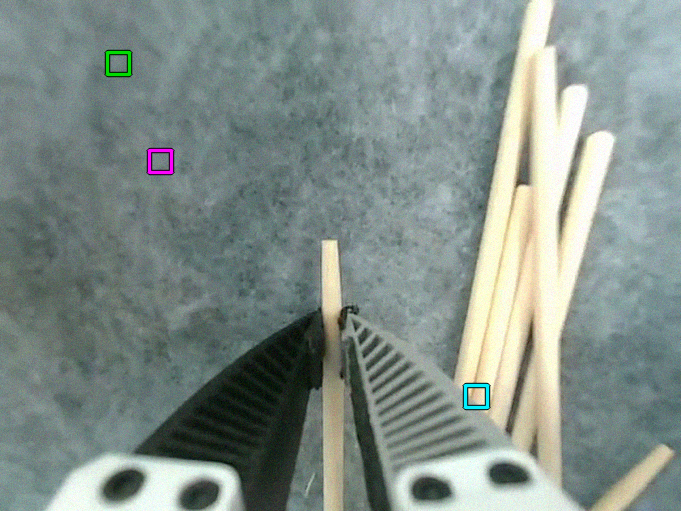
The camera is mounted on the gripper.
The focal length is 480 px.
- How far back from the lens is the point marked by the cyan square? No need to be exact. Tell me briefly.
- Close to 13 cm.
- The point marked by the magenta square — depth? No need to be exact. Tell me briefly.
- 13 cm or so.
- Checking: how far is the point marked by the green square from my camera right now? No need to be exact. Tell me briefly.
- 12 cm from the camera.
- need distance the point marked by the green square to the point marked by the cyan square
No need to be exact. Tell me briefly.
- Straight line: 13 cm.
